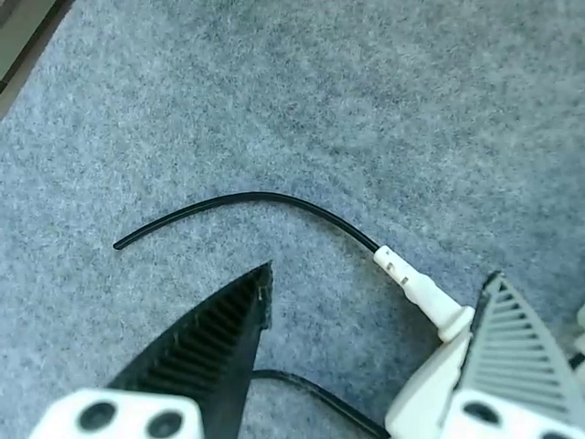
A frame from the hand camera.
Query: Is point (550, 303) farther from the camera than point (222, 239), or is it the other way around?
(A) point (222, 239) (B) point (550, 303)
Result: A
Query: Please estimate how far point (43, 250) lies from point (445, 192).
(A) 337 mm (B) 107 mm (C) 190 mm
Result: C
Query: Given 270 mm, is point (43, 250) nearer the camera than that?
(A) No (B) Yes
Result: B
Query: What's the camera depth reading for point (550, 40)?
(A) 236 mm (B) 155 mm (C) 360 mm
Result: B
